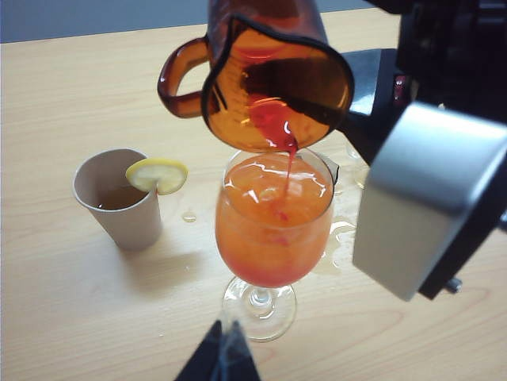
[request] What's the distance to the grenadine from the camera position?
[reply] 16.4 cm
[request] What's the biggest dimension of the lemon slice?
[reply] 5.2 cm
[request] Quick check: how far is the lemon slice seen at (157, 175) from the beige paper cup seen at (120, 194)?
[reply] 8.5 cm
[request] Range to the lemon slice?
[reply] 32.6 cm
